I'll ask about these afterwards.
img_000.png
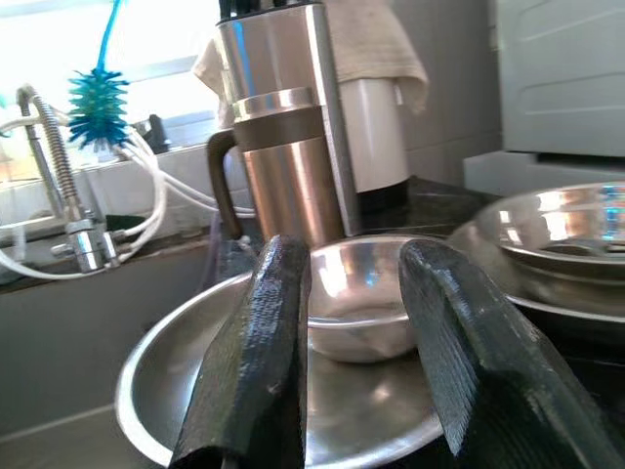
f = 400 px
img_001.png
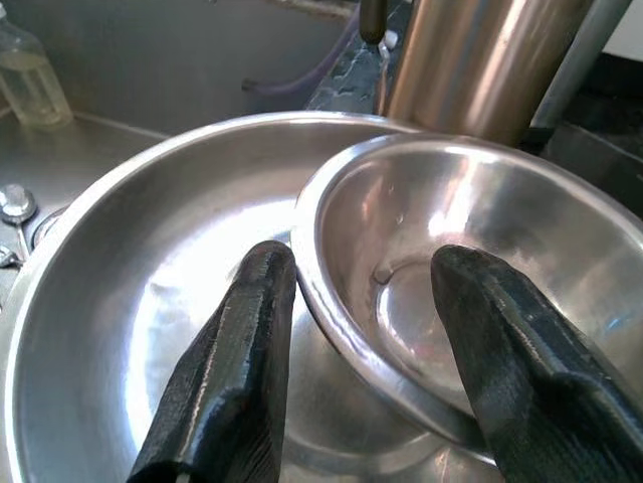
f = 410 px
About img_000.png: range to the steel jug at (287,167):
32.1 centimetres
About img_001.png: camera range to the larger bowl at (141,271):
14.3 centimetres
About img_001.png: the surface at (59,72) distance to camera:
57.3 centimetres
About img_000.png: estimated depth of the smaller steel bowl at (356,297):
26.2 centimetres
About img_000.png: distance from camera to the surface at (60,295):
54.8 centimetres
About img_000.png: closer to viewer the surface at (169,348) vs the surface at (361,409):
the surface at (361,409)
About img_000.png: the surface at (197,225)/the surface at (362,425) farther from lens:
the surface at (197,225)
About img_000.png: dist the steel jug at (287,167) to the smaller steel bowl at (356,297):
12.4 centimetres
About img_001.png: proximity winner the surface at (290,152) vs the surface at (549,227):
the surface at (549,227)
